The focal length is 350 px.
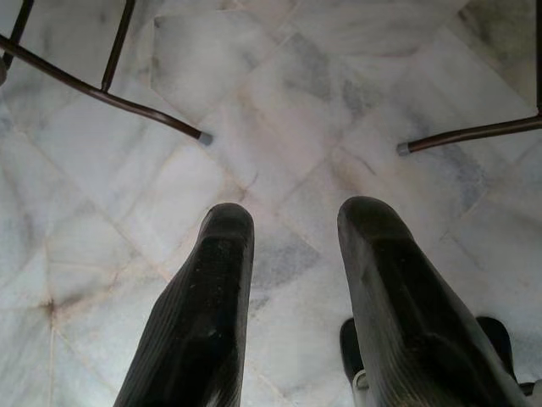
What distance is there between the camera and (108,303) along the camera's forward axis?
2.398ft

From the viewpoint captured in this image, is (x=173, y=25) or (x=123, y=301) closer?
(x=123, y=301)

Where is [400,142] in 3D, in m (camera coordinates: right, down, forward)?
(0.274, -0.129, 0.734)

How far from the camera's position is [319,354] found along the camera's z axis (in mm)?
646

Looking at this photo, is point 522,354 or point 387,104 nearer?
point 522,354

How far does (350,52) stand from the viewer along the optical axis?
2.690 feet

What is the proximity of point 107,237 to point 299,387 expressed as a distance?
20.40 inches

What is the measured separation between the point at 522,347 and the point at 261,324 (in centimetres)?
47.6

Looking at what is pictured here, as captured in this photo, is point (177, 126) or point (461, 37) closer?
point (177, 126)

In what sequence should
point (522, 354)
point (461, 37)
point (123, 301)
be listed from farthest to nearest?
point (461, 37) → point (123, 301) → point (522, 354)

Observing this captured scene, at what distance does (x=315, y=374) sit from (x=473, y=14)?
0.931 meters

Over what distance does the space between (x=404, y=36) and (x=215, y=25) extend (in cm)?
47.8

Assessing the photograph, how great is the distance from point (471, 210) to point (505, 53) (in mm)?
434

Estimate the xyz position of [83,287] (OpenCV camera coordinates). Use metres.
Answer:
(-0.417, 0.190, 0.748)

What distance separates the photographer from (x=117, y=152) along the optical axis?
82.4 centimetres

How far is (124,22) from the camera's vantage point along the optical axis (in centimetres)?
75.2

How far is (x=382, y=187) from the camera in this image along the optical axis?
71.0 centimetres

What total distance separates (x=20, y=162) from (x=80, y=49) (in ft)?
1.102

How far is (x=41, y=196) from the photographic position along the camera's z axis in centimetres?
82.7

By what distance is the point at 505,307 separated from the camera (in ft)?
2.061

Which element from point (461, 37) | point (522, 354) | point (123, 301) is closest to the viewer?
point (522, 354)

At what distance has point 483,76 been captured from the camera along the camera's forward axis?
0.793 m

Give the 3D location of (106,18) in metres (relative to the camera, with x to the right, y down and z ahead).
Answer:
(-0.454, -0.500, 0.926)
